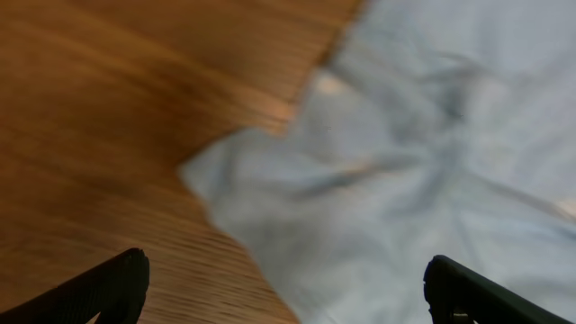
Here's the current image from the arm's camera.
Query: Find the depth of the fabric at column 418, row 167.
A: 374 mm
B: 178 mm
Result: B
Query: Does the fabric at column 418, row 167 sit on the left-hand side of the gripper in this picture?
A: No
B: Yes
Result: A
